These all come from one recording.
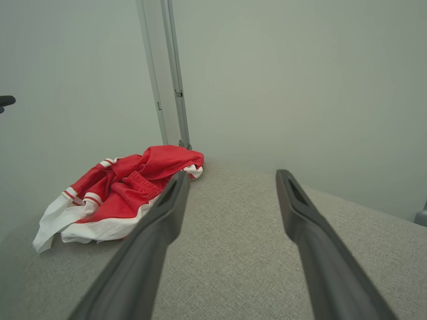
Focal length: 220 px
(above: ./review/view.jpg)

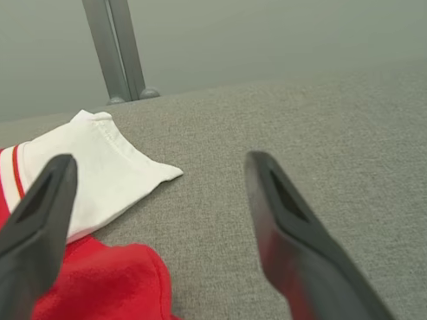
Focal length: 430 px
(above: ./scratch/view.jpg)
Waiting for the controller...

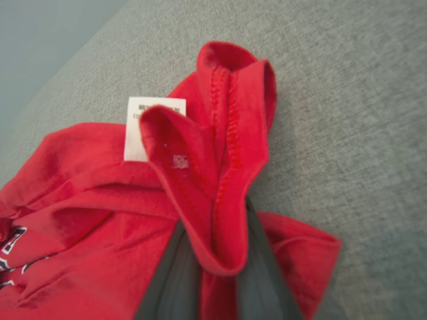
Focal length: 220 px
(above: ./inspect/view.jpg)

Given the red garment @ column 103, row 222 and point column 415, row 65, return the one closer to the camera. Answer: Point column 415, row 65
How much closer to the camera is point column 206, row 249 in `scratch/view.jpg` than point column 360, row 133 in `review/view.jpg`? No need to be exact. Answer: 25 cm
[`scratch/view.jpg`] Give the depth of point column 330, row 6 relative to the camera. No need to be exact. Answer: 69 cm
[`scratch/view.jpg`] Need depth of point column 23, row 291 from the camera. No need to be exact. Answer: 8 cm
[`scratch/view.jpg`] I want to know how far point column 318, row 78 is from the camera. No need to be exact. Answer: 46 cm
